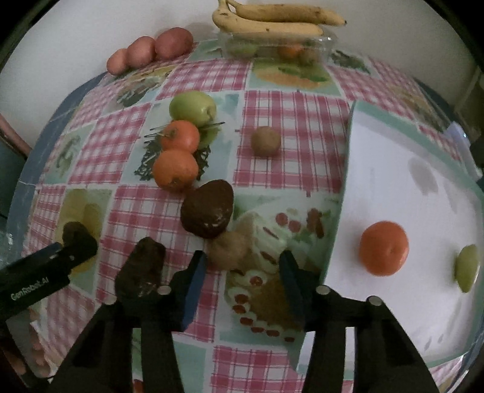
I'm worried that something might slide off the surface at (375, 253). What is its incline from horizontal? 49 degrees
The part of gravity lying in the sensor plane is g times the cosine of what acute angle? 67 degrees
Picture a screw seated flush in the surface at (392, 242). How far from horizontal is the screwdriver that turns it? 74 degrees
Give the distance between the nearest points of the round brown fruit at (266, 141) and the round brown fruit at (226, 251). 6.9 centimeters
